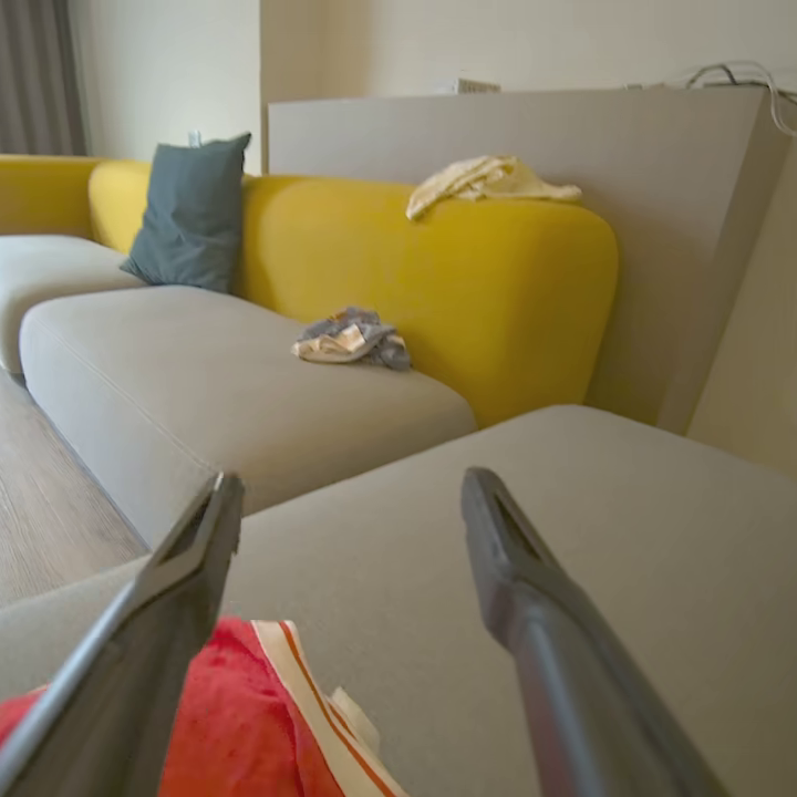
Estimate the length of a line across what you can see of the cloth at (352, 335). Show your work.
Physical span ≈ 18.2 cm
Opposite edges: (303, 331), (403, 341)
Span in the image = √((403 − 303)² + (341 − 331)²) = 100 px
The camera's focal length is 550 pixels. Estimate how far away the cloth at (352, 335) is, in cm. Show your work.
Depth = focal length × physical span ÷ span in the image = 550 × 18.2 ÷ 100 = 100.1 cm
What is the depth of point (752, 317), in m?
1.029
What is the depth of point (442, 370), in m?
1.001
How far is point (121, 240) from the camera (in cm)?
201.0
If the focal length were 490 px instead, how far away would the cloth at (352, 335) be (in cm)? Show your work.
Depth = focal length × physical span ÷ span in the image = 490 × 18.2 ÷ 100 = 89.2 cm
